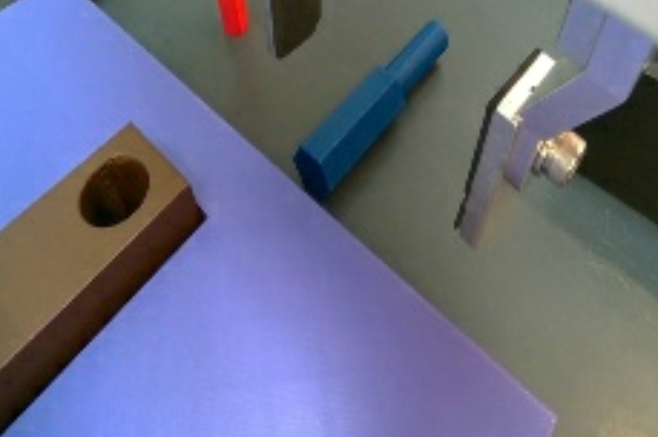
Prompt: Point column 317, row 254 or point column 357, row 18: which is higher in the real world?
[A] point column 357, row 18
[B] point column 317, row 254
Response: B

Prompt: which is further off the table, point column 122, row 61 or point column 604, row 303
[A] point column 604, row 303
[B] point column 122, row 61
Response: B

